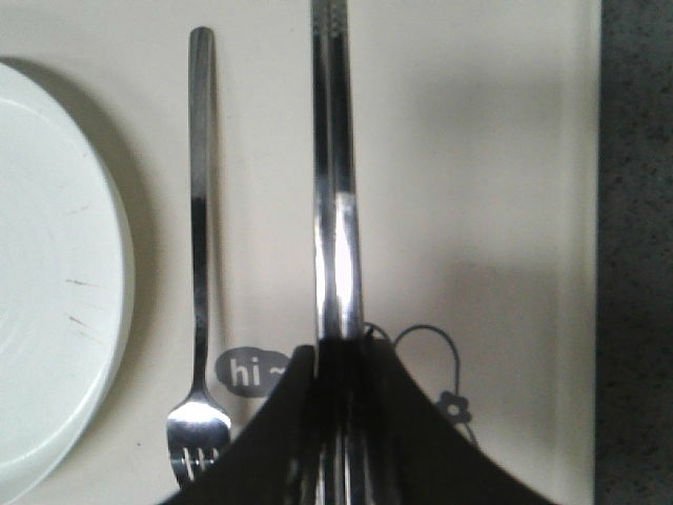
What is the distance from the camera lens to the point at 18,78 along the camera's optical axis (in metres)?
0.19

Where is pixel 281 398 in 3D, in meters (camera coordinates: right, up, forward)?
(-0.009, -0.027, 0.090)

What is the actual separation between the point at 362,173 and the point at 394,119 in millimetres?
23

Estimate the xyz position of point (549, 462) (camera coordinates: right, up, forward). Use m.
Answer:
(0.071, -0.072, 0.171)

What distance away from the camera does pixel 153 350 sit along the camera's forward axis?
202mm

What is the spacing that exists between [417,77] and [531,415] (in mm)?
123

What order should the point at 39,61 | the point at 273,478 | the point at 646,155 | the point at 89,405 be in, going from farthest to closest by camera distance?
the point at 39,61 > the point at 89,405 > the point at 646,155 > the point at 273,478

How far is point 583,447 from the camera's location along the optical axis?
0.552 ft

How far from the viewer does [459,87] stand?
184mm

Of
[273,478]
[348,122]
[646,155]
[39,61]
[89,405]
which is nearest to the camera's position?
[273,478]

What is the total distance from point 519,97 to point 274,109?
0.291 ft

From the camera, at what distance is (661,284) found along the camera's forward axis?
0.554ft

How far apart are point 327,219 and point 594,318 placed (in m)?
0.11

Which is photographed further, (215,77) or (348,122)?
(215,77)

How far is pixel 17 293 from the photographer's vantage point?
8.45 inches

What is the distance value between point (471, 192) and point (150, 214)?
12.3 cm

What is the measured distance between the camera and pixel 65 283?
0.21 meters

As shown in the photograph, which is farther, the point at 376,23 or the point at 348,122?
the point at 376,23

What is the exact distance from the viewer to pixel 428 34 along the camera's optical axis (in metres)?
0.19

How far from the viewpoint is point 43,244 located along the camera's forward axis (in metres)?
0.21

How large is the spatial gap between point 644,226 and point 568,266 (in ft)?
0.09

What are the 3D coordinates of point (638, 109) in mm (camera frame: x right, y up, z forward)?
(101, 43, 173)

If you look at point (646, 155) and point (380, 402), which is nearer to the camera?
point (380, 402)
